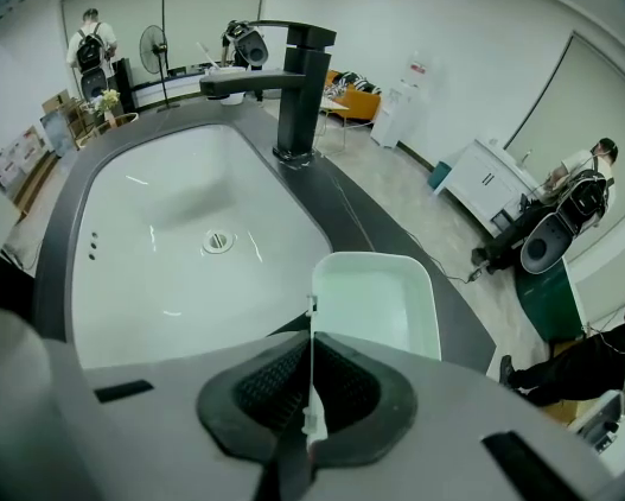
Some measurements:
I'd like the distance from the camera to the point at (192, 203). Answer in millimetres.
323

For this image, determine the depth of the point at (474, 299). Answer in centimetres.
109.9

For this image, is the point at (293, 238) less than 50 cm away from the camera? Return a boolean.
true

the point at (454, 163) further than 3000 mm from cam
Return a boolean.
false

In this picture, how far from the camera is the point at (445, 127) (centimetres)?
161.6

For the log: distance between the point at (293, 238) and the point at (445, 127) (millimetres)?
2632

